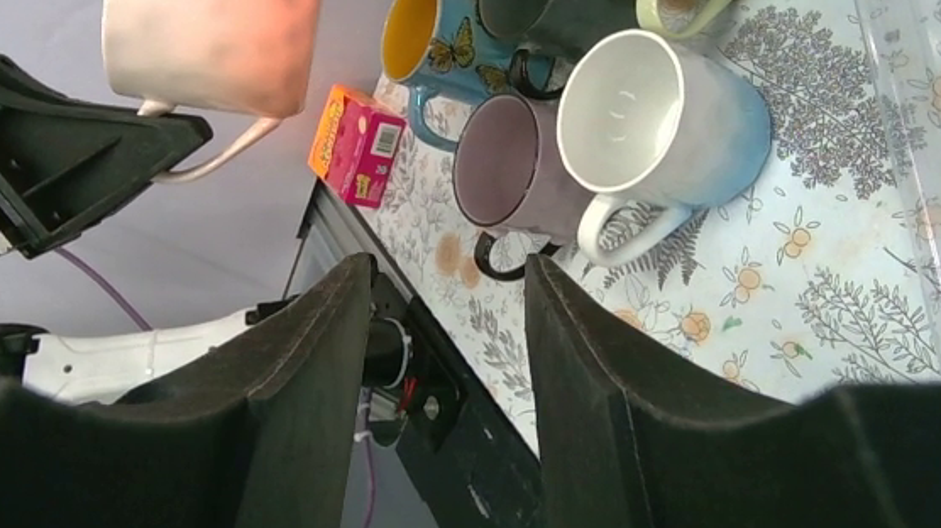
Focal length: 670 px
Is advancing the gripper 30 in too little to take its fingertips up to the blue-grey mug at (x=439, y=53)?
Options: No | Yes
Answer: No
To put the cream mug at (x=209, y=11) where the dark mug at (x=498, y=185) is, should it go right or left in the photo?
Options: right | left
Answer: right
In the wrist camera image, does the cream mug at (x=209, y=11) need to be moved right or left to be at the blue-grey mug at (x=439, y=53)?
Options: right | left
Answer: right
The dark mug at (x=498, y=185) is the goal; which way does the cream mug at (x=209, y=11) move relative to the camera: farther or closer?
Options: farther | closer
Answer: farther
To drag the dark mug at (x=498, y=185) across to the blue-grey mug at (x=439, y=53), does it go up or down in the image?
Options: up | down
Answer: up
